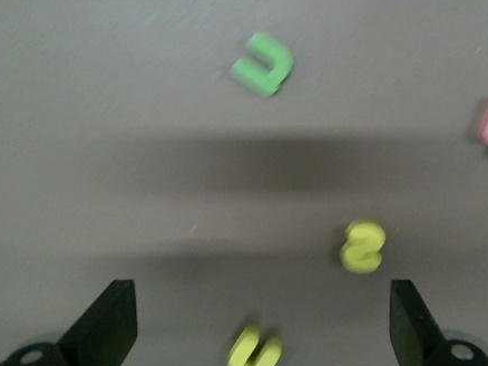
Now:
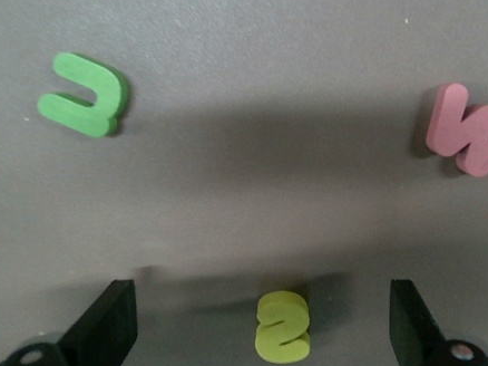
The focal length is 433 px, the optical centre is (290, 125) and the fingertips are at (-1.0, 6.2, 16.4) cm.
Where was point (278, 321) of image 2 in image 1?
[361, 241]
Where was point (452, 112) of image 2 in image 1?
out of view
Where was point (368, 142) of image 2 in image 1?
[440, 127]
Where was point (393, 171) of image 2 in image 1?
[452, 150]
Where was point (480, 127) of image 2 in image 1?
out of view
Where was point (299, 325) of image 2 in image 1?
[376, 245]
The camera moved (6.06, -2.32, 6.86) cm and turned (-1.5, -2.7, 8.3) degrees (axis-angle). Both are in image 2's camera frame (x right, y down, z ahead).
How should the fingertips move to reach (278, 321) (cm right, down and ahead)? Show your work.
In image 1: (361, 241)
Lens distortion: small
Corrected for the turn = (361, 241) rotated by (1.5, 2.7, -8.3) degrees = (397, 217)
Parallax in x = 397 - 278 = 119 px
Pixels from centre = 397 - 290 = 107 px
Depth = (focal length × move right - pixels from centre × move ahead) / parallax = (433 × 6.06 - 107 × 6.86) / 119 = (2623.98 - 734.02) / 119 = 1889.96 / 119 = 15.9 cm
Right of the camera = (x - centre x) × depth / focal length = (278 - 290) × 15.9 / 433 = -0.4 cm
Down from the camera = (y - centre y) × depth / focal length = (321 - 125) × 15.9 / 433 = 7.2 cm
Offset = (right, down, depth) - fingertips = (-0.4, 7.2, 15.9) - (-1.0, 6.2, 16.4) = (0.6, 1.0, -0.5) cm
Between the fingers? yes
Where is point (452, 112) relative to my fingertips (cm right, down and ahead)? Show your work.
In image 1: out of view, so can't triangulate
Depth ≈ 14.8 cm
Right of the camera = (x - centre x) × depth / focal length = (452 - 290) × 14.8 / 433 = 5.5 cm
Down from the camera = (y - centre y) × depth / focal length = (112 - 125) × 14.8 / 433 = -0.4 cm
Offset = (right, down, depth) - fingertips = (5.5, -0.4, 14.8) - (-1.0, 6.2, 16.4) = (6.5, -6.6, -1.6) cm
Between the fingers? no
